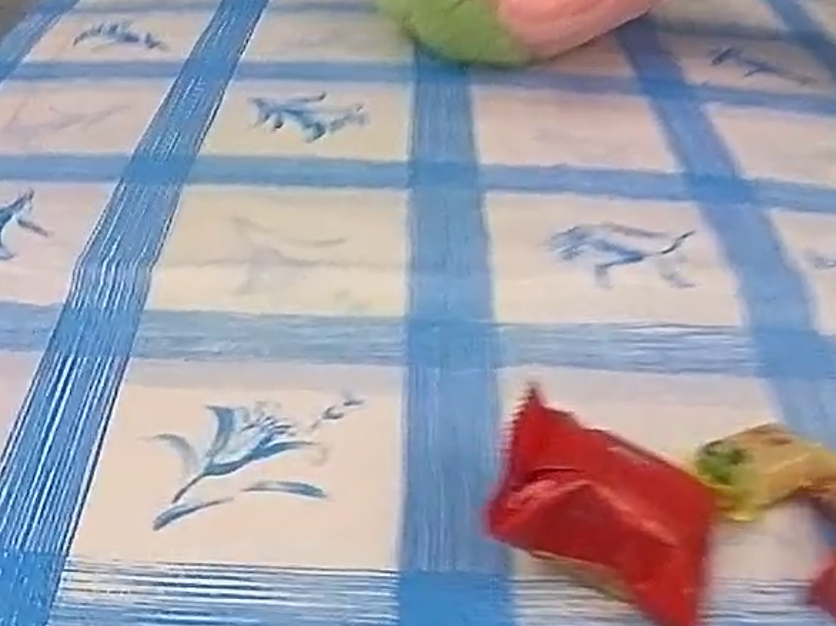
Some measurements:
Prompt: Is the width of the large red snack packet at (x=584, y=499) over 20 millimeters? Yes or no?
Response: yes

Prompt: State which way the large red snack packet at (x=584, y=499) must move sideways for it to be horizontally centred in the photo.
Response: left

